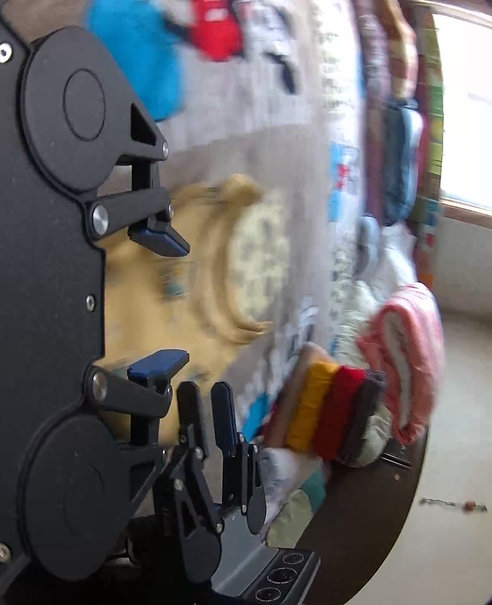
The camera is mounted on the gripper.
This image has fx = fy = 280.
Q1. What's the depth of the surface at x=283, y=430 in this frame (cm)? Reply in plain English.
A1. Its depth is about 51.8 centimetres.

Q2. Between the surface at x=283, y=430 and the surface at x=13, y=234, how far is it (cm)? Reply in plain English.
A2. About 55.8 centimetres apart.

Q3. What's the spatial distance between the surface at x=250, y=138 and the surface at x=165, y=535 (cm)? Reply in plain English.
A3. It comes to 33.7 centimetres.

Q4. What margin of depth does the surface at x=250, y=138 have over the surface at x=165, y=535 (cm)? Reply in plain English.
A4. Approximately 12.1 centimetres.

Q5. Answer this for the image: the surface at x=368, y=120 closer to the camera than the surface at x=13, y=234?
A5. nope

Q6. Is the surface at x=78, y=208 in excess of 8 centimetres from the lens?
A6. nope

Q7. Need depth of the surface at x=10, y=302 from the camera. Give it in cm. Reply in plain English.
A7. Estimated at 3.7 centimetres.

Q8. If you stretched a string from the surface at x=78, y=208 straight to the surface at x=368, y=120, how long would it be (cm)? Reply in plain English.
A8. About 117.9 centimetres, straight-line.

